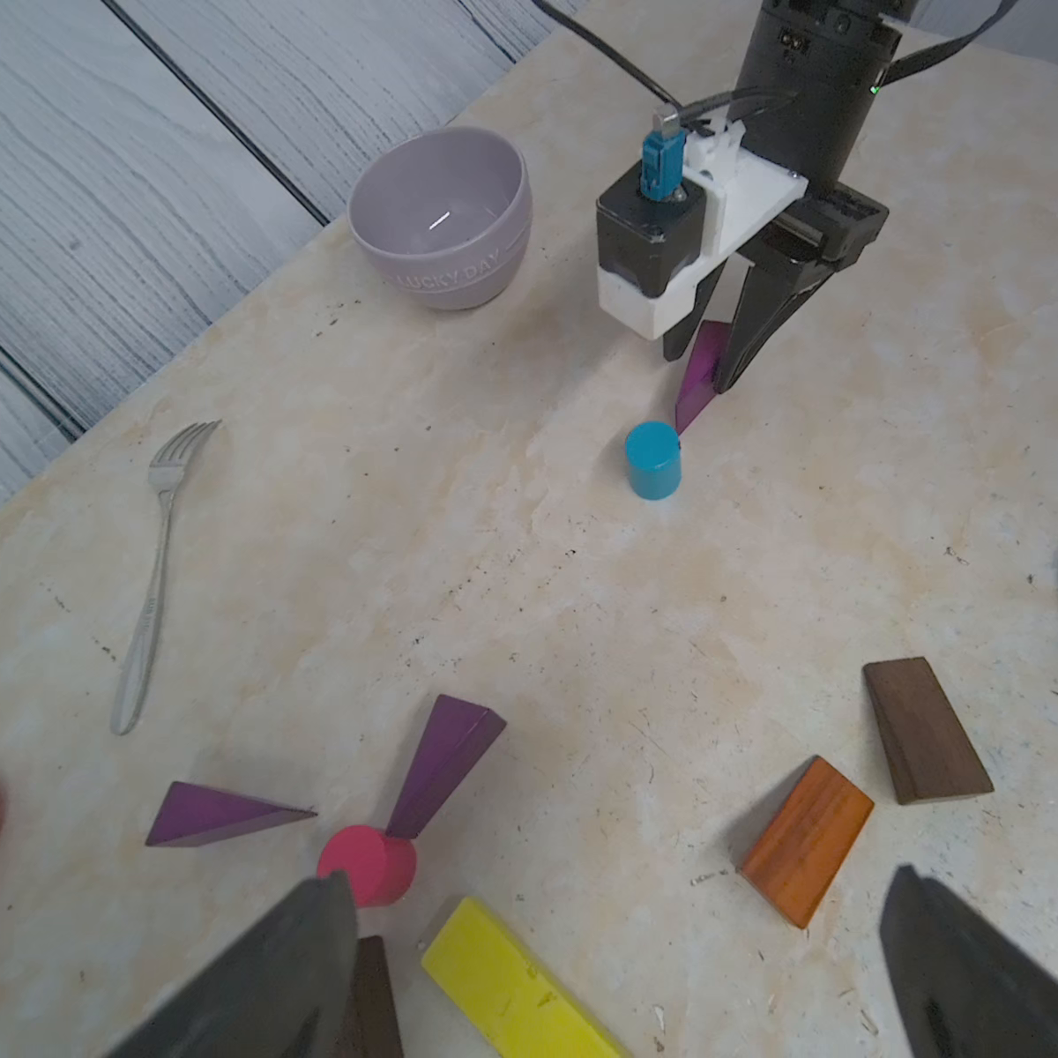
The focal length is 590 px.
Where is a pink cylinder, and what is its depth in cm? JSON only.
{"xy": [369, 860], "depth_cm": 23.7}
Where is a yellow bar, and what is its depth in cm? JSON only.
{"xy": [510, 989], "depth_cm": 22.7}
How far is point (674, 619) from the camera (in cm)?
29.3
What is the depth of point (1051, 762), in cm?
24.9
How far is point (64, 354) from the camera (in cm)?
40.3
